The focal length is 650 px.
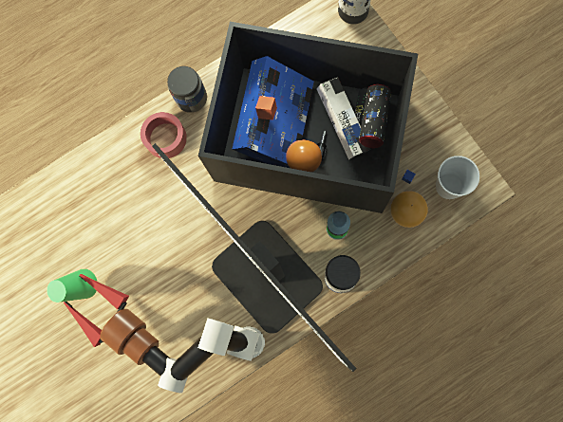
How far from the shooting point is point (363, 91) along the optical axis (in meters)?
1.467

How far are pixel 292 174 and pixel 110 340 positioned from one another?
502 mm

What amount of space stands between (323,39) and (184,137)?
1.331 feet

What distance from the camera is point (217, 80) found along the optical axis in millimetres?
1339

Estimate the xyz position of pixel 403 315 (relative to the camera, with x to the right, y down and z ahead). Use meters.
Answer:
(0.411, 0.353, 2.184)

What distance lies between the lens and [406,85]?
1341mm

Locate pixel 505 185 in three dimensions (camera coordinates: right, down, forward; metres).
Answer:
(0.519, -0.060, 1.492)

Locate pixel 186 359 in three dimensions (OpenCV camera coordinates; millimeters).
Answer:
(-184, 289, 1260)

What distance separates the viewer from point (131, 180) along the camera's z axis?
1535mm

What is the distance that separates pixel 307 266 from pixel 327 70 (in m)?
0.451

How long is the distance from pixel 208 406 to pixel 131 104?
1104mm

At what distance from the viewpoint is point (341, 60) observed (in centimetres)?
141.4

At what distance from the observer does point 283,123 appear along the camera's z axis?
145.6cm

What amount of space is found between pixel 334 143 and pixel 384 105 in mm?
181

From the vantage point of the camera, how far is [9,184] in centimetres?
233.6

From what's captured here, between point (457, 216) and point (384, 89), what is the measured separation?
34.1 centimetres

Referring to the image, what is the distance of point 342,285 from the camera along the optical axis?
4.447 ft

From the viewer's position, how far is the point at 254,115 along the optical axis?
4.614ft
